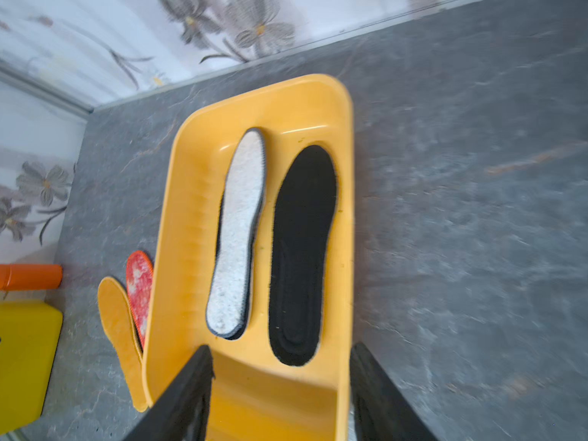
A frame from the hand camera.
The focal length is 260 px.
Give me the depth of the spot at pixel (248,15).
36.0 cm.
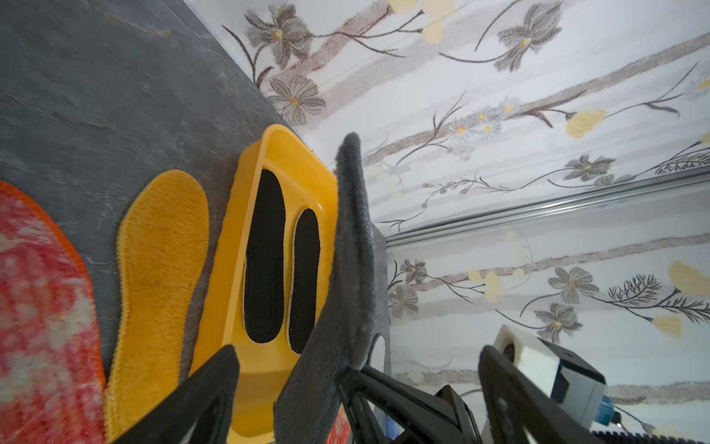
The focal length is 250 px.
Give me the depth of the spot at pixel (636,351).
61.3 cm.
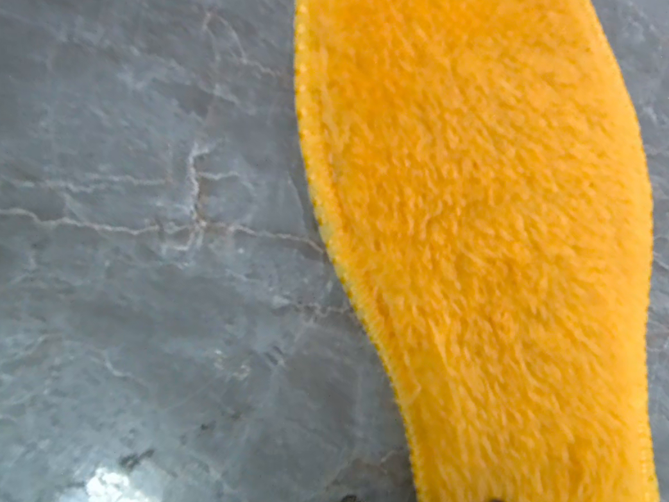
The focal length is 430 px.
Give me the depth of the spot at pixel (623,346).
8.5 cm.
